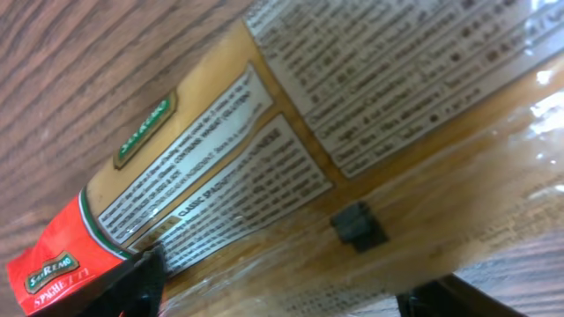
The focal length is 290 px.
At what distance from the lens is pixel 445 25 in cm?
5.8

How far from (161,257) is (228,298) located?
2.6 cm

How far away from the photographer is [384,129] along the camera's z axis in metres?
0.065

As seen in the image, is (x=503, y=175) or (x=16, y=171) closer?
(x=503, y=175)

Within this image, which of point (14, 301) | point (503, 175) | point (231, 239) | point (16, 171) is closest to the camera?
point (503, 175)

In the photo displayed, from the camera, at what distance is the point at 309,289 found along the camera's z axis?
85 mm

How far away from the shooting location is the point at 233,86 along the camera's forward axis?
7.3cm

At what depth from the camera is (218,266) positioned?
3.57 inches

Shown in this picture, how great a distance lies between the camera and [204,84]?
77 millimetres

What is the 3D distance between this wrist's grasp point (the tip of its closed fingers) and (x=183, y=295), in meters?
0.035

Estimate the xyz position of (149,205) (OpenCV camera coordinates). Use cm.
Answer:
(-4.0, 1.5, 8.8)

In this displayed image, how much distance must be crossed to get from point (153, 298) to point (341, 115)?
76 millimetres

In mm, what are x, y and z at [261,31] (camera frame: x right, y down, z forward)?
(-4, -31, 70)

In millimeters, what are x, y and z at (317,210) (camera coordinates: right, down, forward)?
(10, 14, 75)

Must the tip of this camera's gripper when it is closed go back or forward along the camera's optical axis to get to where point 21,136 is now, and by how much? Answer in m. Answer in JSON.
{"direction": "forward", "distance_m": 0.026}

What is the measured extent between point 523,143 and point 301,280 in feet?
0.212

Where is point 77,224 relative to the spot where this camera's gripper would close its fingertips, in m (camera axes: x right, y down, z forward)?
(-0.072, -0.011, 0.006)

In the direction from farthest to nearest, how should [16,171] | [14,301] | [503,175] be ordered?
[14,301] > [16,171] > [503,175]

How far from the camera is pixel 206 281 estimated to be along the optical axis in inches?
3.69

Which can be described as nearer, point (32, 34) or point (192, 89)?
point (192, 89)

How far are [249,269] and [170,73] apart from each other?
2.76 inches

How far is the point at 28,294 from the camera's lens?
0.384ft

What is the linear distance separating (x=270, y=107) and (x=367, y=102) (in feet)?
0.075

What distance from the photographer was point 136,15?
3.69 inches

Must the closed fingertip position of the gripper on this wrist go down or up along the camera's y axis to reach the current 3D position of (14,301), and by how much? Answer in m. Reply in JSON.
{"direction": "down", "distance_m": 0.047}
